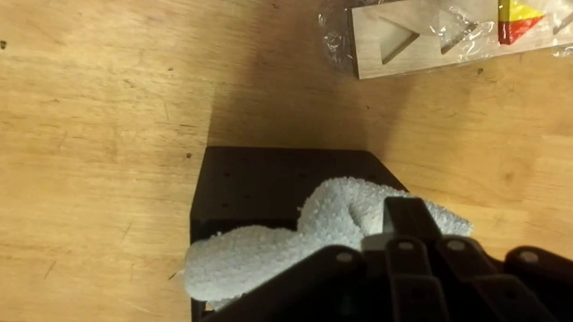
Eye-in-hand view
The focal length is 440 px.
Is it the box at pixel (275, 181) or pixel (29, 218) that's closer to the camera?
box at pixel (275, 181)
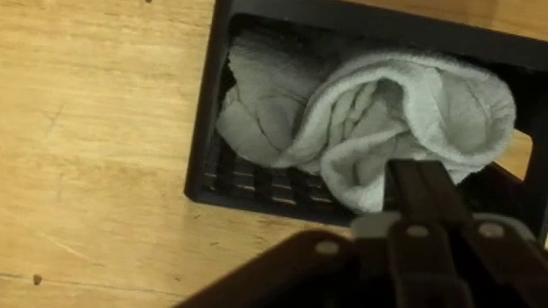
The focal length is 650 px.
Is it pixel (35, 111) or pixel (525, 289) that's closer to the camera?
pixel (525, 289)
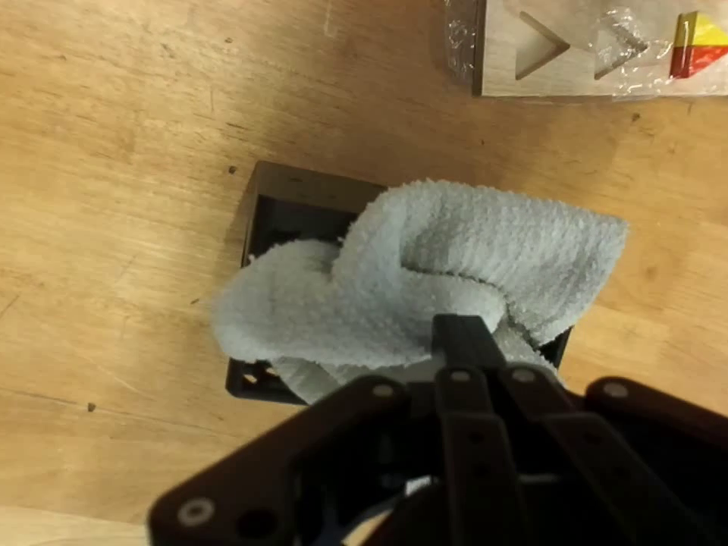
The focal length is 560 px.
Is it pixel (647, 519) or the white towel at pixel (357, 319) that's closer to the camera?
pixel (647, 519)
